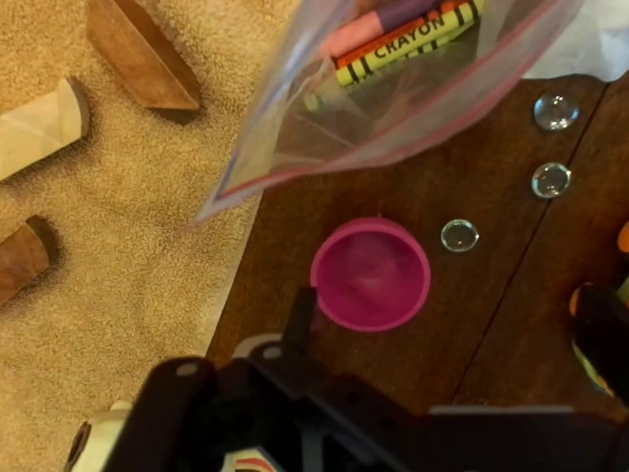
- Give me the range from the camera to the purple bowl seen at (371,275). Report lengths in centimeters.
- about 26.2cm
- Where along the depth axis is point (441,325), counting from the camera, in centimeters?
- about 28.1cm
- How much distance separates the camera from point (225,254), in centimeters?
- about 27.2cm
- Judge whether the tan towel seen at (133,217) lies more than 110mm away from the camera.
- yes
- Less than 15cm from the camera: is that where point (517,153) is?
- no
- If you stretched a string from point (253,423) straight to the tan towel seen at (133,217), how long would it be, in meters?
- about 0.178m
